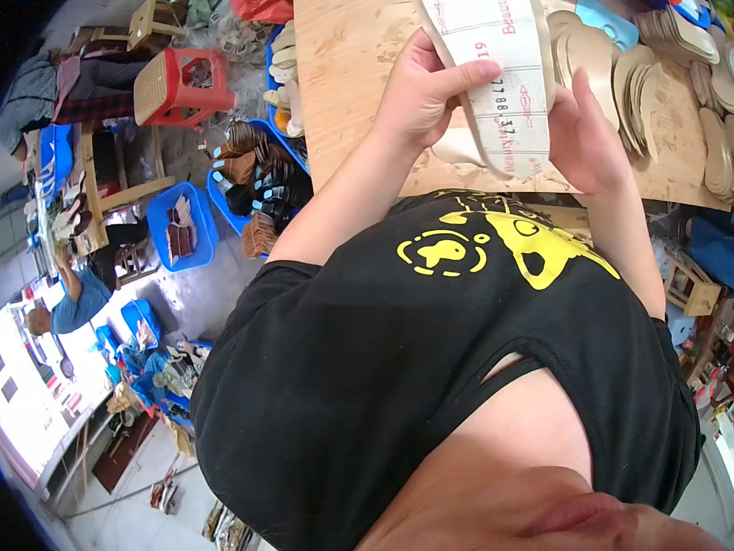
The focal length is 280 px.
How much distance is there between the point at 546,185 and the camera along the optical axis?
0.527 metres

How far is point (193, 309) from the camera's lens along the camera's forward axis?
2.204 m

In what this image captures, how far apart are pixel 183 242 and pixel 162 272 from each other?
741 millimetres

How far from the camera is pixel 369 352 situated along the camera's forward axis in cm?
14.8

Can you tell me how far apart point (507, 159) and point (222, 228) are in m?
1.842

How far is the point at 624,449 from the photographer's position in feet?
0.309

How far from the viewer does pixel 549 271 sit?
16.1 cm

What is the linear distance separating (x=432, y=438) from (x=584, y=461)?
0.335 ft

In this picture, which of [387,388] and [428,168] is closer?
[387,388]

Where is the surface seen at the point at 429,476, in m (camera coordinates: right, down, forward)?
(0.030, 0.107, 0.120)

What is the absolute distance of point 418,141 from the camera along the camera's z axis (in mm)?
226

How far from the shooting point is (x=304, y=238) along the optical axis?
295 mm

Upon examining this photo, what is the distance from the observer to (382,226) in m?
0.224

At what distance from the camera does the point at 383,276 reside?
175 millimetres

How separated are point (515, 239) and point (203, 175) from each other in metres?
1.895

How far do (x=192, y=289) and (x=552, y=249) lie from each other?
2.497m

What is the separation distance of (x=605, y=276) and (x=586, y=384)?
85 millimetres

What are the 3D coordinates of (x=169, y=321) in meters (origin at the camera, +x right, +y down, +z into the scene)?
(-2.117, 0.469, 2.435)

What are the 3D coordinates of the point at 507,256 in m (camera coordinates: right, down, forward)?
(0.098, -0.013, 0.182)
